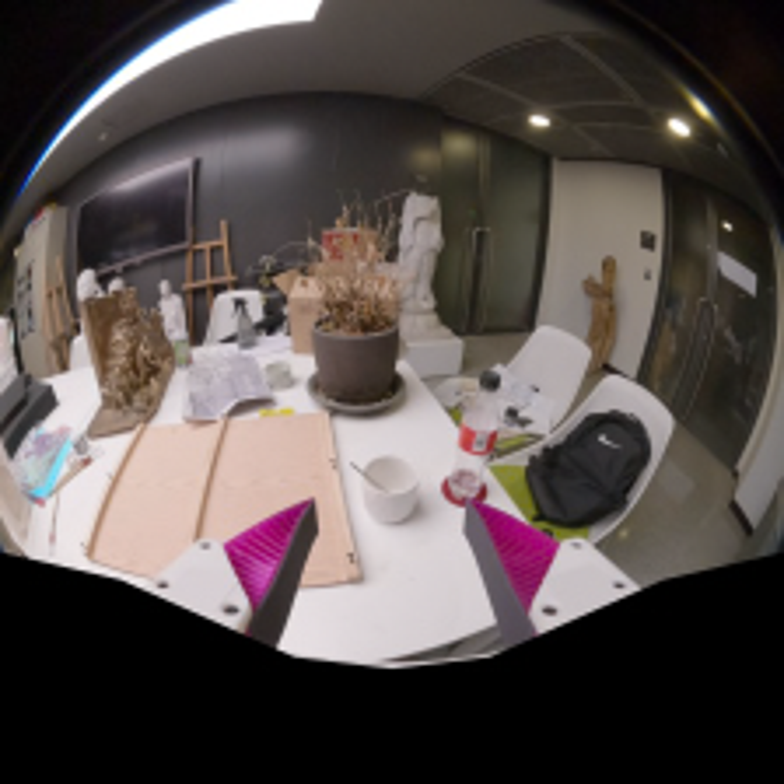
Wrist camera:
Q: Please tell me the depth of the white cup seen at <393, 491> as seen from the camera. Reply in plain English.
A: The range from the camera to the white cup seen at <393, 491> is 20.6 inches.
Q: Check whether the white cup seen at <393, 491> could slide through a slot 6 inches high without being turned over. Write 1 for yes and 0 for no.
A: 1
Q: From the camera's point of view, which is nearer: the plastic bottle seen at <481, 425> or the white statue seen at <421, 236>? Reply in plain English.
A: In this photo, of the plastic bottle seen at <481, 425> and the white statue seen at <421, 236>, the one closer to the camera is the plastic bottle.
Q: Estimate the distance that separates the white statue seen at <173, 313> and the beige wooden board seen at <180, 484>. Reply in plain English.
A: The distance of the white statue seen at <173, 313> from the beige wooden board seen at <180, 484> is about 84.6 inches.
